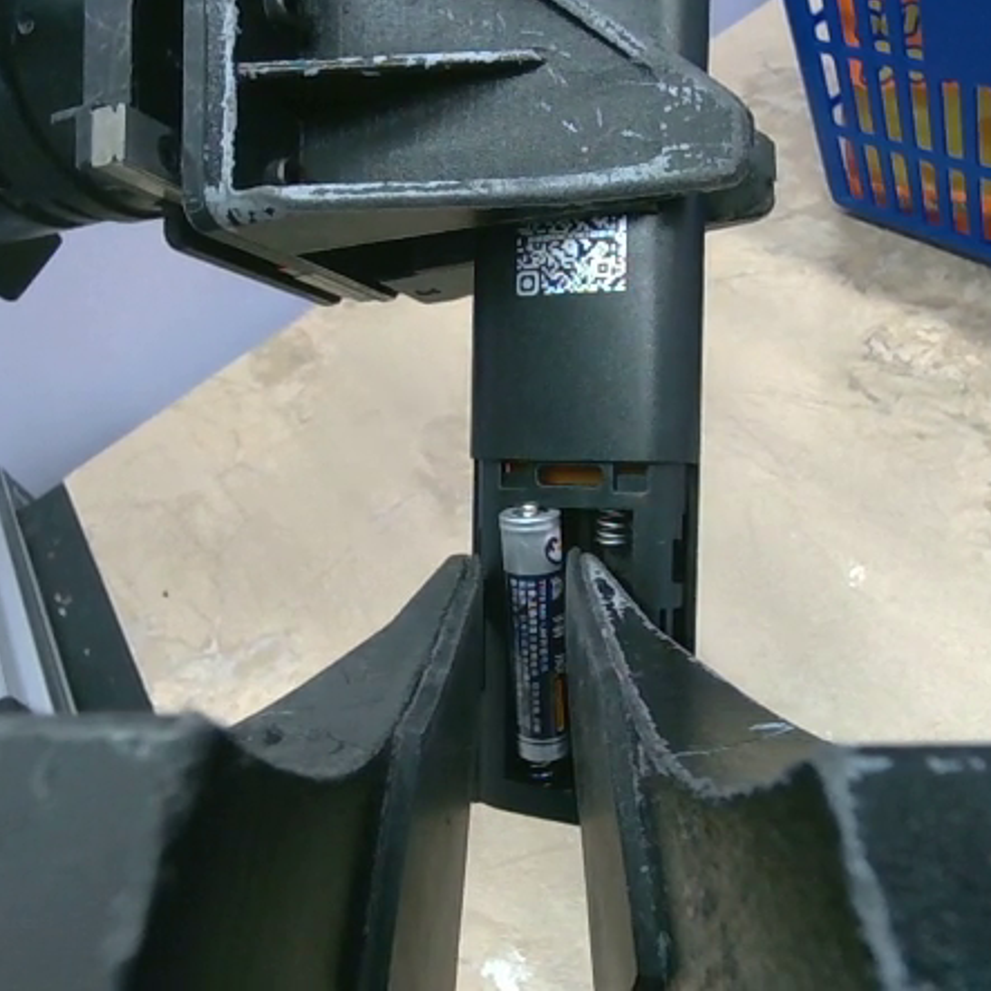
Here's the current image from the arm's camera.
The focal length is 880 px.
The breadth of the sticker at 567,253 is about 12 millimetres.
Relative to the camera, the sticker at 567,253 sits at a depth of 139 millimetres.
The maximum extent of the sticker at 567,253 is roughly 18 millimetres.
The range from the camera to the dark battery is 137 millimetres.
